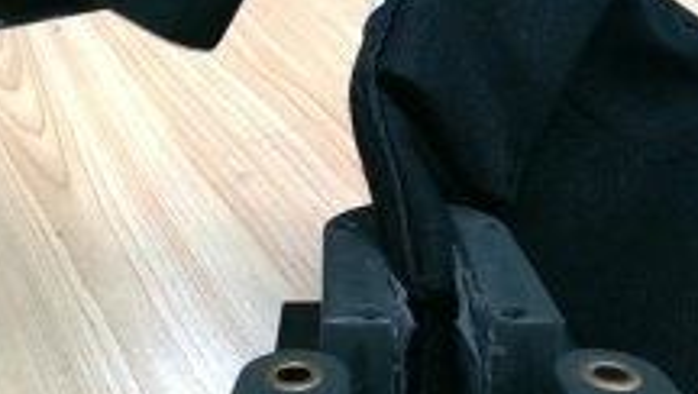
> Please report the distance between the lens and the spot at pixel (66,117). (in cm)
33.2 cm
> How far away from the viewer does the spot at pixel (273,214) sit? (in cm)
29.4 cm
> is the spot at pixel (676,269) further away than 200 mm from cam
nope
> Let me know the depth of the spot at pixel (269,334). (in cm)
25.0 cm
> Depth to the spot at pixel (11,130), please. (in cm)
32.1 cm
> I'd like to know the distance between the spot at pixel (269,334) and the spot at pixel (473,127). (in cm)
15.3 cm
